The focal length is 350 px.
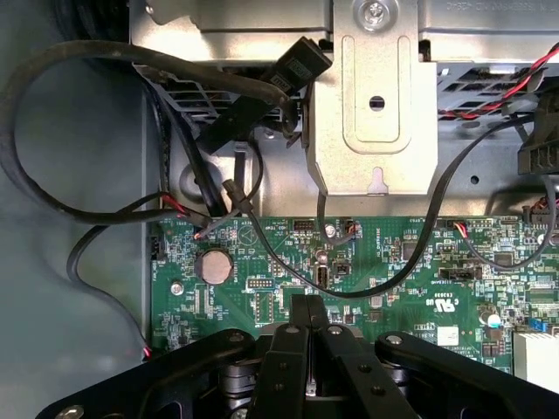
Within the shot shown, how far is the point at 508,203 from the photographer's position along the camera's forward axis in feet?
0.755

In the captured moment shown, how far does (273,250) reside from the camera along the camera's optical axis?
0.637ft

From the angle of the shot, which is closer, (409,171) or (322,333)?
(322,333)

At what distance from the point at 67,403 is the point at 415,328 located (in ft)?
0.635

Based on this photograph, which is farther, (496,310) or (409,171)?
(496,310)

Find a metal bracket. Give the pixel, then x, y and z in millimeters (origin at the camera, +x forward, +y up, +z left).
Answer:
(376,113), at (132, 38, -38)

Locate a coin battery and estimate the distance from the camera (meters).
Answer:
(214, 264), 0.208 meters

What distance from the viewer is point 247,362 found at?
0.099m

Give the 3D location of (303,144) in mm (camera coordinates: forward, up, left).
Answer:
(155, 31, -11)

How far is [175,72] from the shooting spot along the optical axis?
0.387ft

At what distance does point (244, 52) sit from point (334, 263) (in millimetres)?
129

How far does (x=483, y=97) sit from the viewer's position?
0.176m

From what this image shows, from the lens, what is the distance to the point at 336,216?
221 millimetres

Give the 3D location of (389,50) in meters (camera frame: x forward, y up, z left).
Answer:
(0.132, 0.063, -0.043)

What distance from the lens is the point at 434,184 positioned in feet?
0.742

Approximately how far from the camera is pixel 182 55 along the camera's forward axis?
0.448ft

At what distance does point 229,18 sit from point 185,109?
0.074 metres

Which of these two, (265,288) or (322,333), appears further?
(265,288)

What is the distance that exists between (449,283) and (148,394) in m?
0.193
